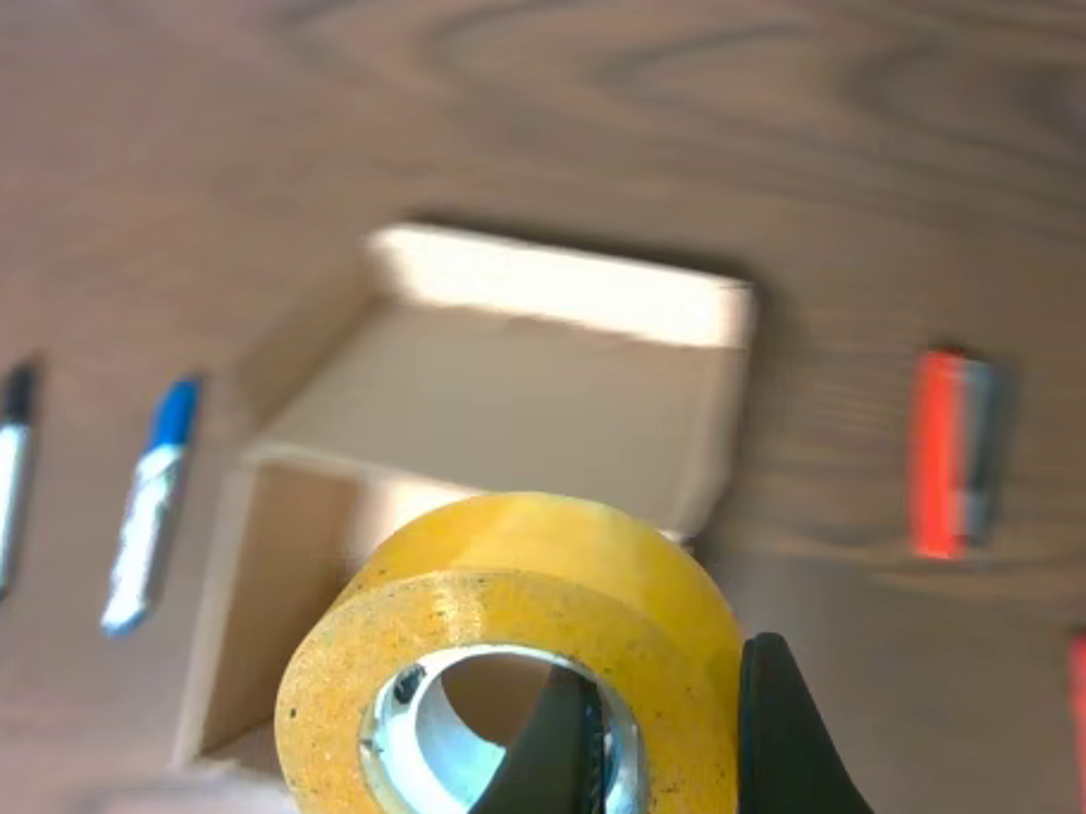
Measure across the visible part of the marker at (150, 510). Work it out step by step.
True span ≈ 14.9 cm
Edges: (120, 633), (184, 378)
Span in pixels = √((184 - 120)² + (633 - 378)²) = 263 px
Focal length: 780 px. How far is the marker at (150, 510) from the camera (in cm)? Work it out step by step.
Depth = focal length × true span / span in pixels = 780 × 14.9 / 263 = 44.2 cm
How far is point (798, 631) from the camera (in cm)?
40.3
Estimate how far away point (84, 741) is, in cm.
43.9
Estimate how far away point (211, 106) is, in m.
0.454
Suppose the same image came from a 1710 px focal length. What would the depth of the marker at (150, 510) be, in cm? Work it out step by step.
Depth = focal length × true span / span in pixels = 1710 × 14.9 / 263 = 96.9 cm
